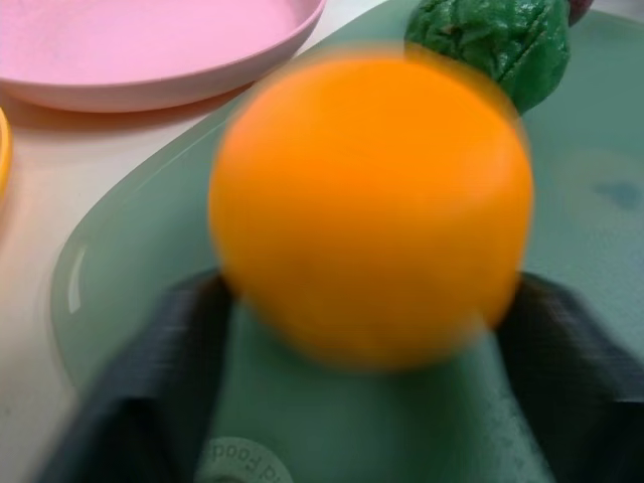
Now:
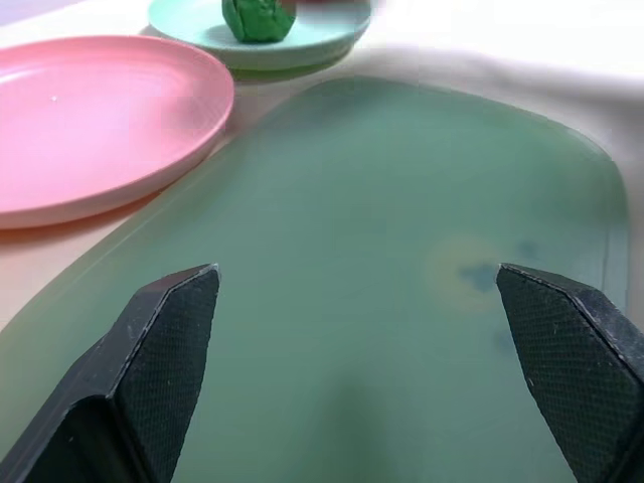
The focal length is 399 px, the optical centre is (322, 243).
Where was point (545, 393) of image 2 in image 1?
on the gripper
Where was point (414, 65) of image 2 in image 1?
out of view
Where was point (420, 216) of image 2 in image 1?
[538, 133]
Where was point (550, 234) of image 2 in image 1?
out of view
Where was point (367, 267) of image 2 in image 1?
hidden
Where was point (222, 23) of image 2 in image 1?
out of view
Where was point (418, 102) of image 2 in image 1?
hidden
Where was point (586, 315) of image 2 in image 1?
on the gripper
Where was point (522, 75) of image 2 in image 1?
out of view
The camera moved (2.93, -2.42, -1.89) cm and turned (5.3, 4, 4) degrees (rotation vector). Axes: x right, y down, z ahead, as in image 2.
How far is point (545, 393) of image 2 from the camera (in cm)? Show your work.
Same point in image 1: it moves with the camera, so can't triangulate
Estimated depth ~ 8.0 cm
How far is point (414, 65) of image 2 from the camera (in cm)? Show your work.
Same point in image 1: out of view, so can't triangulate
Estimated depth ~ 32.3 cm
